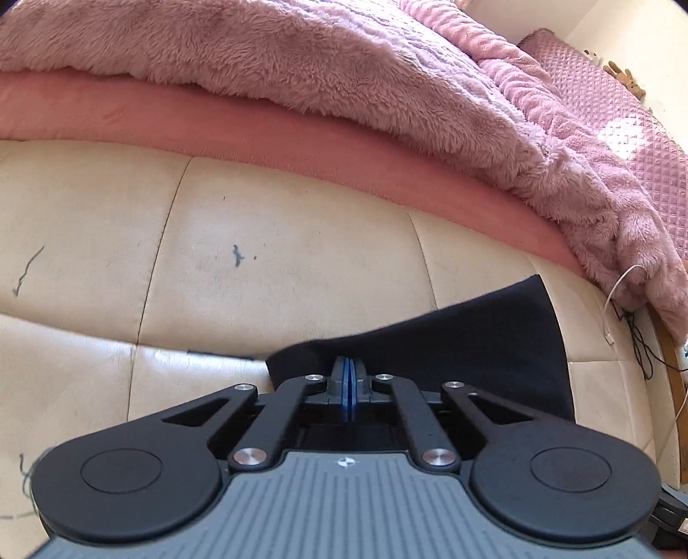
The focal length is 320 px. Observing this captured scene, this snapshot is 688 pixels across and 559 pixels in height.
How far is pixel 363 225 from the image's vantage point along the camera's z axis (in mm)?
258

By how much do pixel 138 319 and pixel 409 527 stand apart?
166mm

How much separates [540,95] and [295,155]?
81.1 centimetres

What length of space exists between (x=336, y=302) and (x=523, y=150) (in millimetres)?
354

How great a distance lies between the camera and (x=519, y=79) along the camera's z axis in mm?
731

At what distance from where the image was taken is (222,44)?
212 mm

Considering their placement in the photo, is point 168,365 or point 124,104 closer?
point 168,365

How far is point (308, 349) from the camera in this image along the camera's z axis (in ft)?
0.505

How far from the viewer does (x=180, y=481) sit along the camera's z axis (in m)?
0.048

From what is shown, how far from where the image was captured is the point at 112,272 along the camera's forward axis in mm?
153

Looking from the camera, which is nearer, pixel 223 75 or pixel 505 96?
pixel 223 75

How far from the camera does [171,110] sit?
226 mm

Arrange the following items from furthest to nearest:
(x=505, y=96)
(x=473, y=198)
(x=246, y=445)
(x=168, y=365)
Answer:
(x=505, y=96), (x=473, y=198), (x=168, y=365), (x=246, y=445)

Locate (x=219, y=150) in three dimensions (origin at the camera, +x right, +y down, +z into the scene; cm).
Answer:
(-10.6, -11.6, 24.1)

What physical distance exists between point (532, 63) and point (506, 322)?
1.192m

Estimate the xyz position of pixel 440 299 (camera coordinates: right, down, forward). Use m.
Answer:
(0.076, 0.010, 0.248)

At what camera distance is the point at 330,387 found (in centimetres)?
10.9

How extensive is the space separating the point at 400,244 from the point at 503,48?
1180mm

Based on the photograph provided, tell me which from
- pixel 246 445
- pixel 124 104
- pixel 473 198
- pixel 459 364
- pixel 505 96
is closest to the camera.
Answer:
pixel 246 445

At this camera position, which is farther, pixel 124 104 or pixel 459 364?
pixel 124 104

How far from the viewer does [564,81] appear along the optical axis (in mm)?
1249

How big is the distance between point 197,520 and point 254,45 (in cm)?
32.0

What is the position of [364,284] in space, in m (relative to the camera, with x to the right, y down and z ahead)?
(0.014, -0.002, 0.225)
